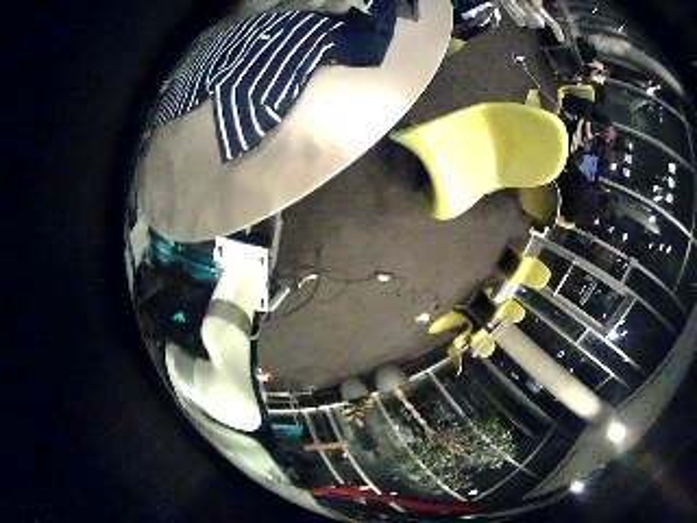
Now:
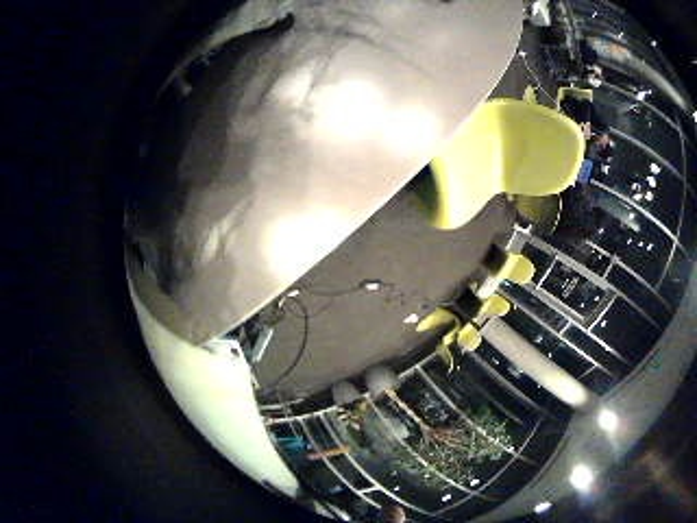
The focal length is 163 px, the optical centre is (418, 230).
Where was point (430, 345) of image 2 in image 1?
[442, 349]
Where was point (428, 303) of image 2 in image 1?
[440, 303]
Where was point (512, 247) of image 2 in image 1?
[530, 252]
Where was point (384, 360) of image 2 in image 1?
[395, 360]
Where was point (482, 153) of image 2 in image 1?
[472, 151]
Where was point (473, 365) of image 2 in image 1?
[485, 372]
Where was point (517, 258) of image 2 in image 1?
[532, 261]
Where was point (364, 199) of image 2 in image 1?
[347, 155]
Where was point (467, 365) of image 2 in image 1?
[476, 370]
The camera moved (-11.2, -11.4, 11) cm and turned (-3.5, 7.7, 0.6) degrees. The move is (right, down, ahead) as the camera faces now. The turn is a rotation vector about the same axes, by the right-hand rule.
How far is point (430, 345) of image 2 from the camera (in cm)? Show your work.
In image 1: (442, 349)
Lens distortion: too large to triangulate
Estimated depth ≈ 309.3 cm
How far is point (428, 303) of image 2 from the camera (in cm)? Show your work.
In image 1: (440, 303)
Lens distortion: small
Without the rotation = (440, 303) rotated by (3.5, -7.7, -0.6) degrees = (418, 291)
Shift in y = 291 - 303 = -12 px
Pixels from centre = 291 - 230 = 61 px
Depth = (focal length * move down - pixels from centre * move ahead) / shift = (163 * (-11.4) - 61 * 11) / (-12) = (-1858.2 - 671) / (-12) = -2529.2 / (-12) = 210.8 cm
